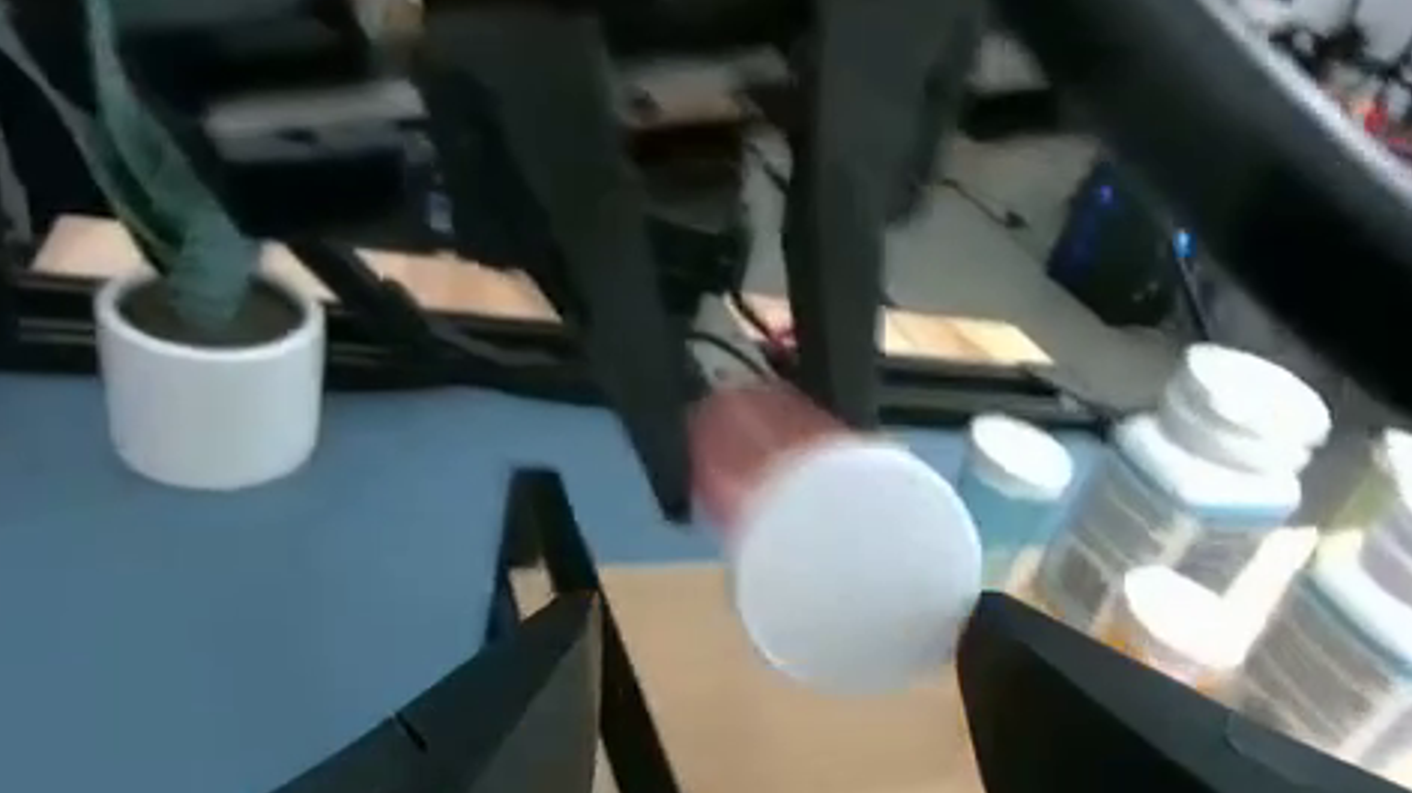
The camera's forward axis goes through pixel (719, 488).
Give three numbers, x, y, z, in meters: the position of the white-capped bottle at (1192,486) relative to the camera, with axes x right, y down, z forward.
(0.127, 0.001, 0.252)
